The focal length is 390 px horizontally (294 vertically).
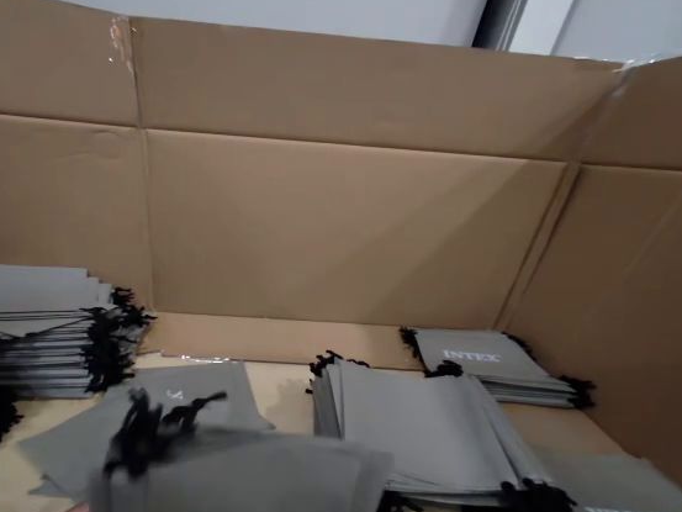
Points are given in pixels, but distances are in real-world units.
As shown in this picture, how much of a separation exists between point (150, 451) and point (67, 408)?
314 millimetres

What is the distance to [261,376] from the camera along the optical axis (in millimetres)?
575

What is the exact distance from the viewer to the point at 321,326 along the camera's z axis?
0.764m

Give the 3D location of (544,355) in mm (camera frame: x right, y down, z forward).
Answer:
(351, 235, 708)

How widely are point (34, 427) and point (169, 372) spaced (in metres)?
0.185

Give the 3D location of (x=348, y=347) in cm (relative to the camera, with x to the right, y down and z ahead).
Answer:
(1.2, 22.6, 70.1)

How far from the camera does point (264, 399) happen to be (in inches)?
20.47

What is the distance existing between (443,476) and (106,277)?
66.5cm

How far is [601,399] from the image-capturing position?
59.0cm

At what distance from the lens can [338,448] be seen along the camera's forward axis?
0.259 meters

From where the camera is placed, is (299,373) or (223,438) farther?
(299,373)

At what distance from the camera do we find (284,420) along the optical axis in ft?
1.586

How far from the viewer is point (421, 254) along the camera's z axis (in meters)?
0.770

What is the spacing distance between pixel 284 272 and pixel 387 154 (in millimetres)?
324

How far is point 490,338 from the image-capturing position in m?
0.759

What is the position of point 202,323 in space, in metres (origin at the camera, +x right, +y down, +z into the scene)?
(-0.268, 0.173, 0.704)

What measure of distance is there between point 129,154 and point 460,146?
0.537 meters

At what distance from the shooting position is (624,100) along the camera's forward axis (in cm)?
65.9

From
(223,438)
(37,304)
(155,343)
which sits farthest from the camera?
(155,343)

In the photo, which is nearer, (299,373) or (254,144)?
(299,373)

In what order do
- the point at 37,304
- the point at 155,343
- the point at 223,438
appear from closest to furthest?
the point at 223,438 → the point at 37,304 → the point at 155,343

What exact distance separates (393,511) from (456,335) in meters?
0.470
